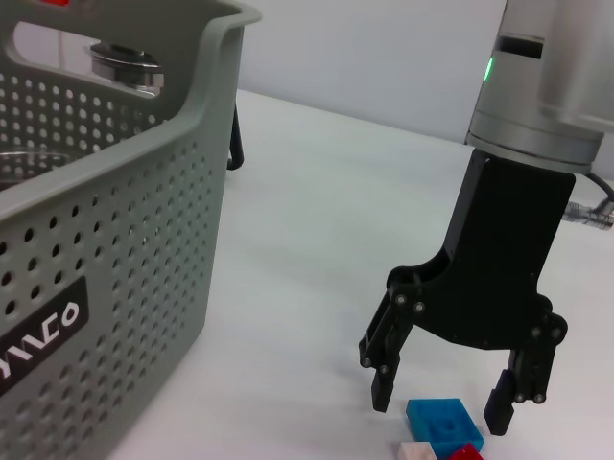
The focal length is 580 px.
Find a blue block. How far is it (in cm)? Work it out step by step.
Location: (442, 422)
Edge pixels: (413, 433), (470, 418)
Span in pixels = sqrt((470 - 413)^2 + (433 - 418)^2) = 59 px
Real span: about 3.3 cm
Depth = focal length * real span / span in pixels = 580 * 3.3 / 59 = 32.4 cm
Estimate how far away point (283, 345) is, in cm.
36.4
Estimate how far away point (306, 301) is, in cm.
41.0
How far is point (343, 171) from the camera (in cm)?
64.3
